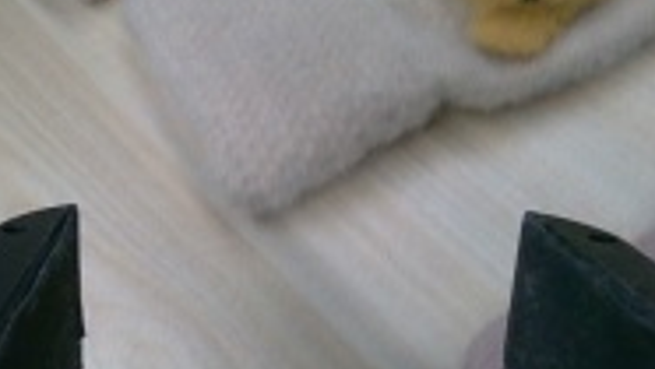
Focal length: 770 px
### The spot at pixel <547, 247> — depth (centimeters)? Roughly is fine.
10 centimeters

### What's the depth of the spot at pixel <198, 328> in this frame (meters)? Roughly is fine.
0.17 meters

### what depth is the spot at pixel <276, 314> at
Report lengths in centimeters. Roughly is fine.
16 centimeters

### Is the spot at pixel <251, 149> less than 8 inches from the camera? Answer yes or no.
yes

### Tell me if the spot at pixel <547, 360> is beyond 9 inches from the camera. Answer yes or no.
no

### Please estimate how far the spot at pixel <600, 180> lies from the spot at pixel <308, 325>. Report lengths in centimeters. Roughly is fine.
7 centimeters

